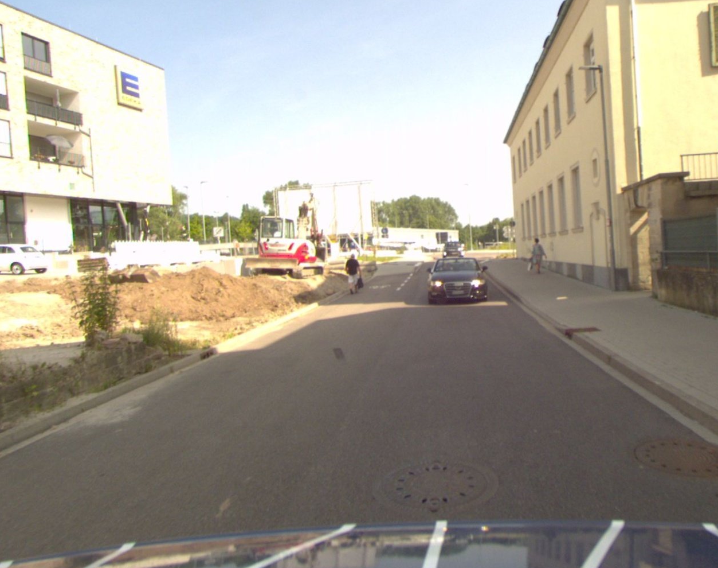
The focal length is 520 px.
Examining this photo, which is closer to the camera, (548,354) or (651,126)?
(548,354)

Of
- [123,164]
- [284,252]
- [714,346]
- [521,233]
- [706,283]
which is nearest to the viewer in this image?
[714,346]

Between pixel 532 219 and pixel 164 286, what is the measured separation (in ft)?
68.1

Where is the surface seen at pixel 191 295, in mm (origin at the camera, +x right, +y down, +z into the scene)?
(-4263, 260, 14845)

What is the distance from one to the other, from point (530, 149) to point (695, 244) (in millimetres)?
19870

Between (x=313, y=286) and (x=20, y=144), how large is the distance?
2755 cm

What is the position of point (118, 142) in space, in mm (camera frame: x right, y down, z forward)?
(-18516, -11356, 44782)

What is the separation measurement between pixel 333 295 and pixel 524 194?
15.9 metres

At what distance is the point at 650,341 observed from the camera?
746cm

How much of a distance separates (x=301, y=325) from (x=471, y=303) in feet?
17.0

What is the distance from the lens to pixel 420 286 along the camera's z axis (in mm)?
22979

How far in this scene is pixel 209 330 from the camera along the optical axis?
42.4 ft

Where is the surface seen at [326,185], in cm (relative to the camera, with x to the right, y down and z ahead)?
(-173, -640, 3402)

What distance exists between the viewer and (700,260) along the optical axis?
29.5 feet

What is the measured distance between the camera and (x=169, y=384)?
8.59m

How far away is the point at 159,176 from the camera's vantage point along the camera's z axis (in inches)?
1898

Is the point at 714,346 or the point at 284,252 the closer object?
the point at 714,346

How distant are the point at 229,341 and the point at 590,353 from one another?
7.40 meters

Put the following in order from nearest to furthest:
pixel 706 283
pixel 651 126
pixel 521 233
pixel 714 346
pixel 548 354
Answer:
pixel 714 346, pixel 548 354, pixel 706 283, pixel 651 126, pixel 521 233

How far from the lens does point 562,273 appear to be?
2105cm

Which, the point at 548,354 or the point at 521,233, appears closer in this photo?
the point at 548,354

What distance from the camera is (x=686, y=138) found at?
1262cm

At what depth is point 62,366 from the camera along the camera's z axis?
7301 millimetres
